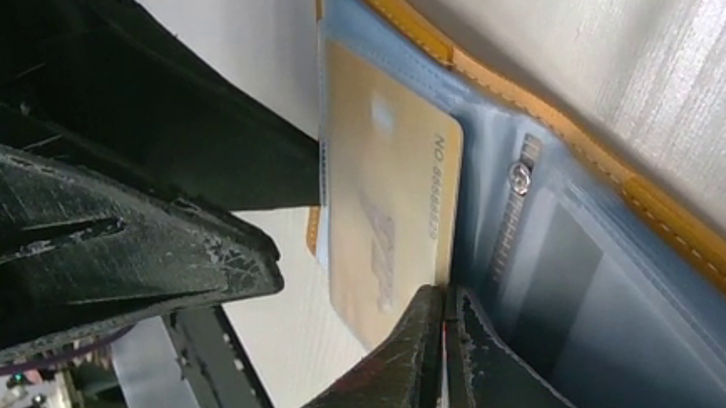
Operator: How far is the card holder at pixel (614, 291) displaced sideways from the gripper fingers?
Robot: For the card holder at pixel (614, 291): 2.8 cm to the right.
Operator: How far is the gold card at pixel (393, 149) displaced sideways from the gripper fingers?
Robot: For the gold card at pixel (393, 149): 1.2 cm to the left.
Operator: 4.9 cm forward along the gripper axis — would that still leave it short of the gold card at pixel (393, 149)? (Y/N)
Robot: N.
